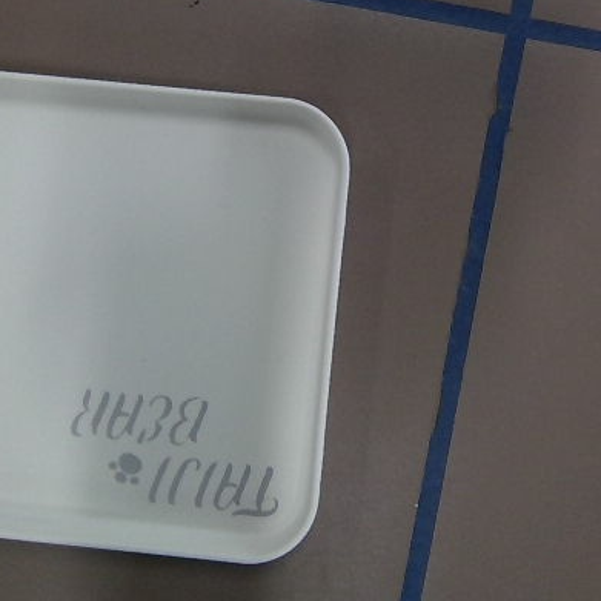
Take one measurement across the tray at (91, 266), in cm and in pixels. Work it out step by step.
Actual span ~ 22.6 cm
Opposite edges: (55, 541), (97, 82)
Span in pixels = sqrt((97 - 55)**2 + (541 - 82)**2) = 461 px
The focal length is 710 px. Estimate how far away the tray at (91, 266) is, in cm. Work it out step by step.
Depth = focal length * actual span / span in pixels = 710 * 22.6 / 461 = 34.8 cm
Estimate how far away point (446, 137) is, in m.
0.351
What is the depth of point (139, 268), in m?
0.351
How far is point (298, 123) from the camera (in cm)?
34.8
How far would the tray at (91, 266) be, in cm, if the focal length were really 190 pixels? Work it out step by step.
Depth = focal length * actual span / span in pixels = 190 * 22.6 / 461 = 9.3 cm
